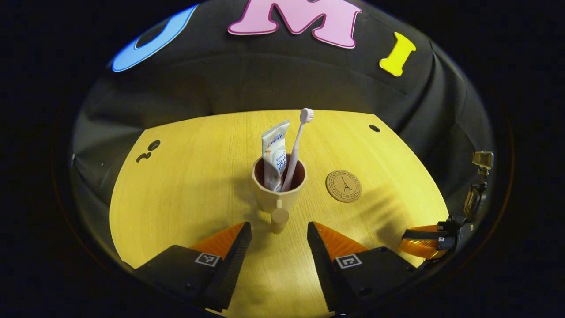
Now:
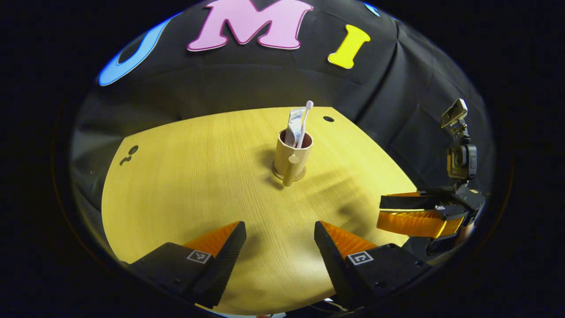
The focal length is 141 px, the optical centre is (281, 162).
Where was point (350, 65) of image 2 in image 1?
[399, 73]
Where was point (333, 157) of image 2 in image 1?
[383, 173]
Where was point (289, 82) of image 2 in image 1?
[339, 83]
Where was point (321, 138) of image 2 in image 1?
[370, 149]
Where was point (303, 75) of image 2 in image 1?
[354, 78]
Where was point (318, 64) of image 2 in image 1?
[370, 68]
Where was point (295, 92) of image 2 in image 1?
[342, 96]
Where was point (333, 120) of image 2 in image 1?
[378, 130]
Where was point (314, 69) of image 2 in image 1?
[364, 72]
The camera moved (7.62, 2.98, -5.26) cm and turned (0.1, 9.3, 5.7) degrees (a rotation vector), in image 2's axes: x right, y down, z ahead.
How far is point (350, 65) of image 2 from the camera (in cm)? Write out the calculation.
Same point in image 1: (399, 73)
Lens distortion: too large to triangulate
Depth ≈ 43.2 cm
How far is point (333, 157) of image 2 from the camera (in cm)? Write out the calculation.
Same point in image 1: (383, 173)
Lens distortion: too large to triangulate
Depth ≈ 43.5 cm
